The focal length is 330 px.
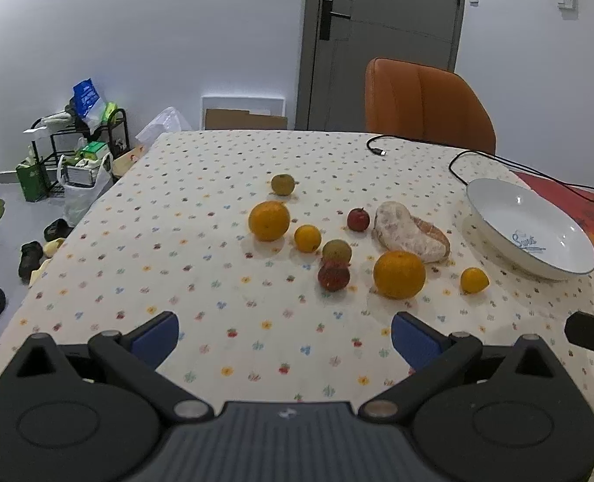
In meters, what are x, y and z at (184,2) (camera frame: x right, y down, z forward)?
(-0.583, -1.254, 1.288)

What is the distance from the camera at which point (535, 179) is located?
0.571m

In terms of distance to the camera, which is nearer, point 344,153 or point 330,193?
point 330,193

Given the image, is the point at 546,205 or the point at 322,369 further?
the point at 546,205

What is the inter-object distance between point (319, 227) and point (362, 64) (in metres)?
1.574

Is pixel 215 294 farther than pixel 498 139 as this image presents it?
No

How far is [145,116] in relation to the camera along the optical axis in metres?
1.646

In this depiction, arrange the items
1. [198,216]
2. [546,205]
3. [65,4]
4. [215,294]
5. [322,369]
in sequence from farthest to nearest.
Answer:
[65,4] → [546,205] → [198,216] → [215,294] → [322,369]

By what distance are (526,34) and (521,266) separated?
1327 millimetres

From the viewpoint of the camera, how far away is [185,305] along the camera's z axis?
0.238m

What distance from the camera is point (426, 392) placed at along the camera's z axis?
0.066 meters

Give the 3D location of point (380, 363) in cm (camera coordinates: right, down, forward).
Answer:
(5.9, 8.6, 21.1)

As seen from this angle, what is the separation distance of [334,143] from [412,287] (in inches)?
14.33

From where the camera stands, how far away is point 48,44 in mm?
1264

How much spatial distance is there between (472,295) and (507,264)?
91 millimetres

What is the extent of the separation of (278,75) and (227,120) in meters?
0.370

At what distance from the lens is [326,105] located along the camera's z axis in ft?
5.539

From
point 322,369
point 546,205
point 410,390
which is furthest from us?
point 546,205

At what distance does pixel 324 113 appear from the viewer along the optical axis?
1716mm

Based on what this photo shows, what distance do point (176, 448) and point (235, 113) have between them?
1.774 meters

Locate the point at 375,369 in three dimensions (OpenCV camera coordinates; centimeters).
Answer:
(5.4, 8.9, 20.7)

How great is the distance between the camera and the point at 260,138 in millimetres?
544

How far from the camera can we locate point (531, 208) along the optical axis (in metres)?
0.393
